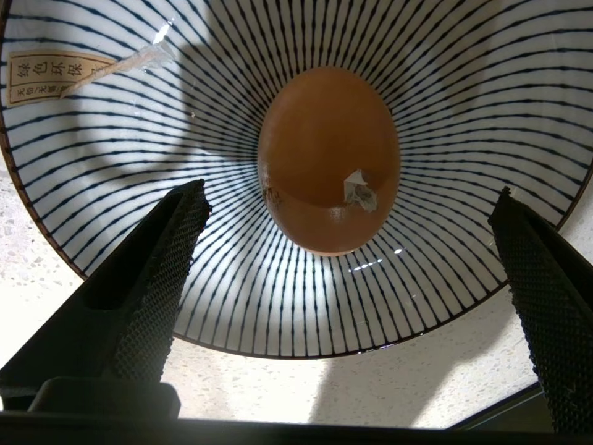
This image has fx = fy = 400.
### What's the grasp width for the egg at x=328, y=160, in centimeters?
about 4.1 centimeters

